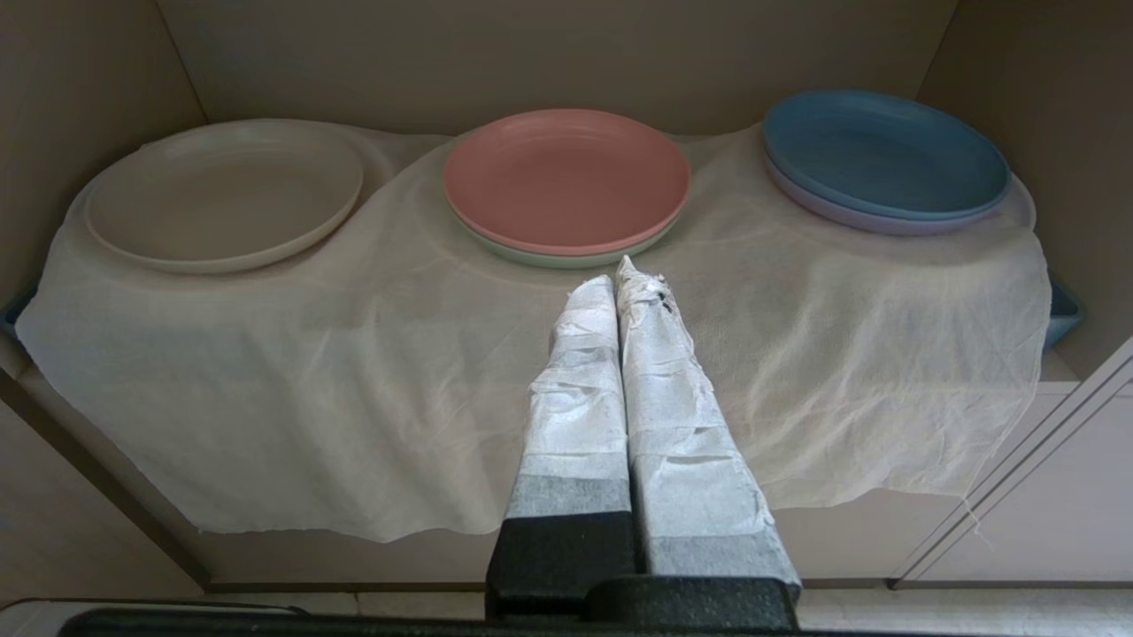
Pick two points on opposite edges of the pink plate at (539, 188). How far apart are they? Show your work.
Actual size ≈ 18.6 cm
Opposite edges: (444, 188), (689, 188)
Size in pixels = 689 - 444 = 245 px
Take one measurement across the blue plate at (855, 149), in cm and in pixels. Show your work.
Actual size ≈ 19.5 cm
Opposite edges: (764, 131), (1007, 180)
Size in pixels = √((1007 - 764)² + (180 - 131)²) = 248 px
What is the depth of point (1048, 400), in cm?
45.2
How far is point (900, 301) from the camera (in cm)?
41.4
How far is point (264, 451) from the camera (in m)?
0.462
